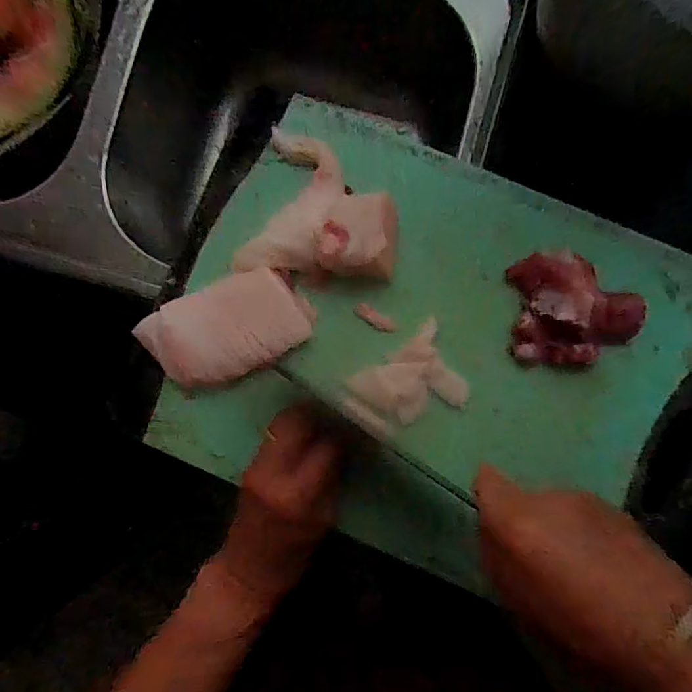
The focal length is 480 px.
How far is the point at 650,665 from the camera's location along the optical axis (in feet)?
0.666

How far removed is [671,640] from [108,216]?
0.482m

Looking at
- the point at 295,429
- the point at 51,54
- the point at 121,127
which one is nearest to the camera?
the point at 295,429

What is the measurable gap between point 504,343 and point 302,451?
17.5 centimetres

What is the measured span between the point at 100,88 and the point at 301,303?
0.274 metres

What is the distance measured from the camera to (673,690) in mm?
198

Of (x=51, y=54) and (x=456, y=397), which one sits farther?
(x=51, y=54)

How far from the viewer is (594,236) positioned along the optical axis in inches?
14.13

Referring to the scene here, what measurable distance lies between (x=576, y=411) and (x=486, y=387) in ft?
0.233

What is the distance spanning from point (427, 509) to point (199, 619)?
169 millimetres

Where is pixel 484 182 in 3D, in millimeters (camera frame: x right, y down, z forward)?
(106, -125, 365)

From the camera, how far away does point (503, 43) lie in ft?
1.348

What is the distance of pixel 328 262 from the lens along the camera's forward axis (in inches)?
13.50

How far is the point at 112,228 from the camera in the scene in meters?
0.427

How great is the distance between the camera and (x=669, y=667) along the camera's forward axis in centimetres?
20.1

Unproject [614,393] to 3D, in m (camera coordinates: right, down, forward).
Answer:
(0.203, 0.036, 0.360)

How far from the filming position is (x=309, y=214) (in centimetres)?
35.8

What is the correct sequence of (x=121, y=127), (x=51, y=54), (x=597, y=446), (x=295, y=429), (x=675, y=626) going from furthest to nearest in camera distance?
(x=51, y=54) → (x=121, y=127) → (x=597, y=446) → (x=295, y=429) → (x=675, y=626)

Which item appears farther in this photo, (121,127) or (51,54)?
(51,54)

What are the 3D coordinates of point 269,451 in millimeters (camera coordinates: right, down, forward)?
(-52, 71, 322)

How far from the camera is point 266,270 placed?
1.167 ft

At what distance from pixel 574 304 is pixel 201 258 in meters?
0.278

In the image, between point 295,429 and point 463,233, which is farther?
point 463,233
